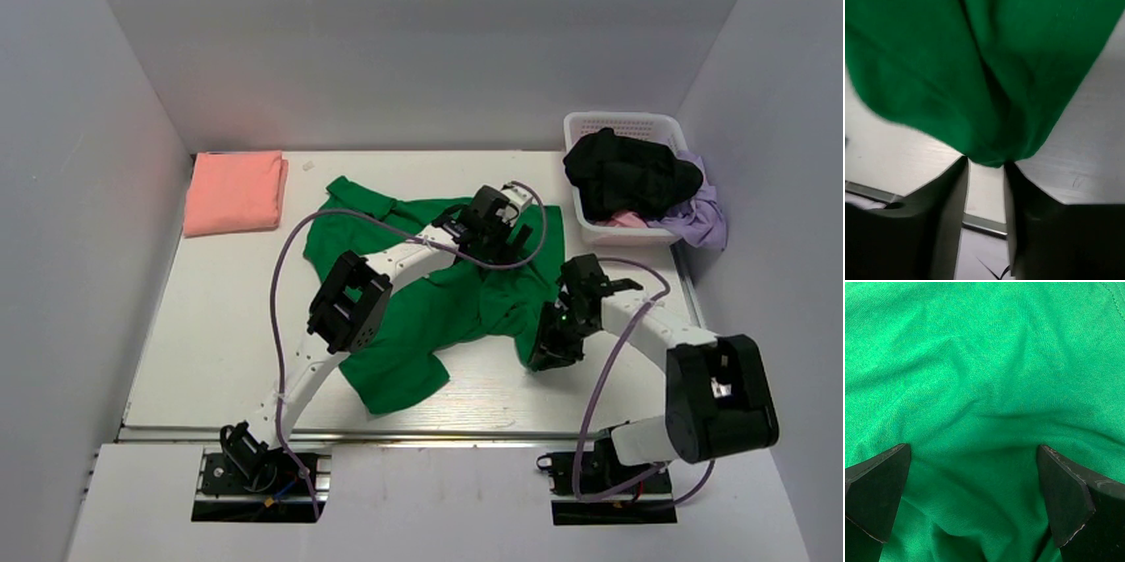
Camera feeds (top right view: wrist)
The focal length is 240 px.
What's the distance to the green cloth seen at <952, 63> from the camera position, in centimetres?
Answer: 10cm.
